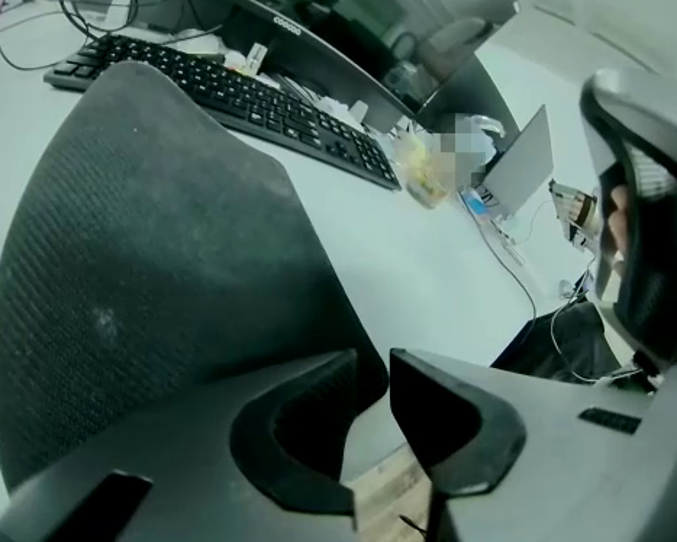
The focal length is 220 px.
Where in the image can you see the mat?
(147, 255)

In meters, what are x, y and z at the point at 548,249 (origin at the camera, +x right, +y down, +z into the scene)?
(1.499, -0.114, 1.152)

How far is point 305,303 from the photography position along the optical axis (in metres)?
0.133

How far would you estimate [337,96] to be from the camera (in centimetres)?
41.3

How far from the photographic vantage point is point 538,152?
59.6 cm

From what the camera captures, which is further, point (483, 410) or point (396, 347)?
point (396, 347)

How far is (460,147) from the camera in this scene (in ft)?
0.973

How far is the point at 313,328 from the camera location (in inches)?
5.10

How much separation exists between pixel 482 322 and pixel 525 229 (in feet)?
5.126

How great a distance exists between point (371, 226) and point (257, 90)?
8.41 inches

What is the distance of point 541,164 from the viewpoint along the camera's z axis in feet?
2.209

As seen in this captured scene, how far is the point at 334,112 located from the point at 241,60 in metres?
0.173

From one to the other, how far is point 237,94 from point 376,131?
438mm

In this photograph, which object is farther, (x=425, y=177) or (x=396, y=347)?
(x=425, y=177)

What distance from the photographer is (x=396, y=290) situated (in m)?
0.183

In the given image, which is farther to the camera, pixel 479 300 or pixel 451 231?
pixel 451 231

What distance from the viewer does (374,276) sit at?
17.9cm

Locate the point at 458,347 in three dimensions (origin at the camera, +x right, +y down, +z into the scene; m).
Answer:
(0.112, 0.075, 0.186)
